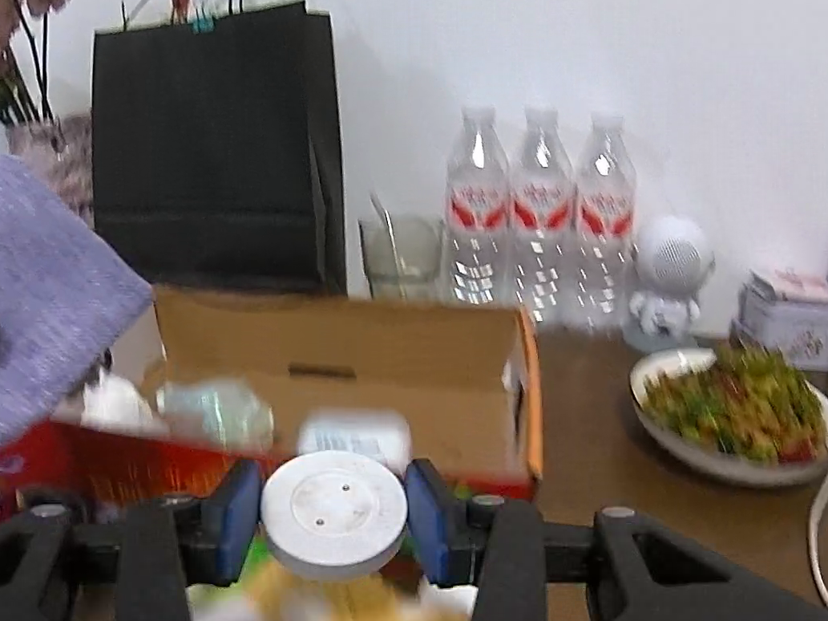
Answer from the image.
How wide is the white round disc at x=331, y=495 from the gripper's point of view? approx. 29 millimeters
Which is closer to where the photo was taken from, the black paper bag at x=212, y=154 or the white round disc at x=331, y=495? the white round disc
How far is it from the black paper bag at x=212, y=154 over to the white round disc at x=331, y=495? approx. 494 millimeters
